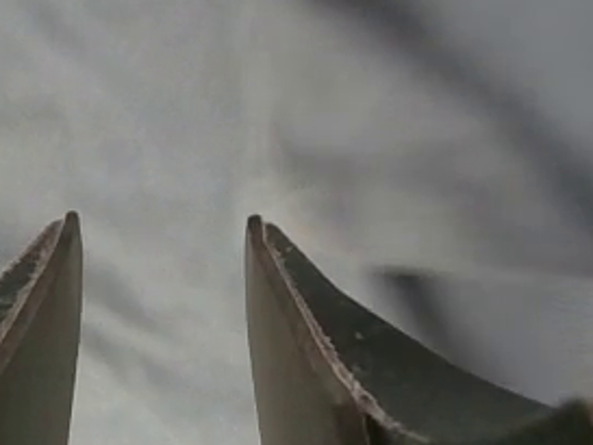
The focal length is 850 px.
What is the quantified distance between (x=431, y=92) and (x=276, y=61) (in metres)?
0.040

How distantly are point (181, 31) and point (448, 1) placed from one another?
0.072 m

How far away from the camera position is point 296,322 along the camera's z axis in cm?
10.1

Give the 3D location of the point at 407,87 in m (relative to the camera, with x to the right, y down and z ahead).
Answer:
(0.026, -0.033, 0.209)

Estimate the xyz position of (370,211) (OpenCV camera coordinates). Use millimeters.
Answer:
(19, -3, 227)

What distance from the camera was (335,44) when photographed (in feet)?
0.695

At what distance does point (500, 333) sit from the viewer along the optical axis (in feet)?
0.750

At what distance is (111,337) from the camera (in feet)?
0.935

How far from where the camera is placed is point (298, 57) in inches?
8.53

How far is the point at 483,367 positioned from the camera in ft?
0.768

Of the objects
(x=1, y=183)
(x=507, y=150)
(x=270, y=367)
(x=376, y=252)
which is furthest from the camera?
(x=1, y=183)

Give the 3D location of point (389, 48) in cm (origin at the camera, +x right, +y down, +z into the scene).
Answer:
(2.2, -4.2, 20.7)

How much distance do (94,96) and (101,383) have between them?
0.107 meters

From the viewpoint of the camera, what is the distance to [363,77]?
0.213 meters

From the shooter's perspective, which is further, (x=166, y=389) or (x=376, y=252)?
(x=166, y=389)

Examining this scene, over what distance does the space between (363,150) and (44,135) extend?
10.4cm

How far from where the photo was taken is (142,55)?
234 mm

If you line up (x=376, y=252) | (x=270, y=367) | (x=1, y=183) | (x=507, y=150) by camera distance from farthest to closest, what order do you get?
1. (x=1, y=183)
2. (x=376, y=252)
3. (x=507, y=150)
4. (x=270, y=367)

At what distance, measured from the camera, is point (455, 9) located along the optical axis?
0.198 m

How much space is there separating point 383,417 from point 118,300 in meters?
0.217

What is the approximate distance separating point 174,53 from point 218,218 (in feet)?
0.163

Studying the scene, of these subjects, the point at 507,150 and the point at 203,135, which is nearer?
the point at 507,150

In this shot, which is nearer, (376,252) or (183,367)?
(376,252)
